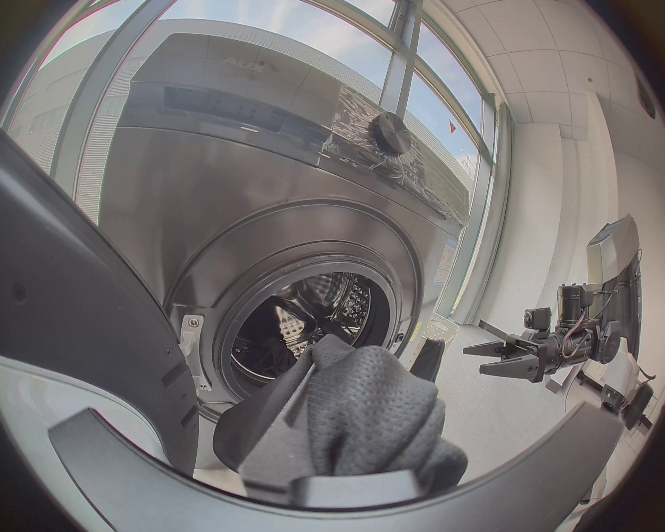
Along the viewing direction, how far away is point (251,218)? Answer: 163mm
Of point (413,270) and point (438,330), which has the smaller depth? Answer: point (413,270)
Does the camera see point (489,222) from a shorter distance than point (393,167)? (yes/no) Answer: no
Roughly how far is point (489,222) from point (413,270) in the actual scene? Answer: 2120mm
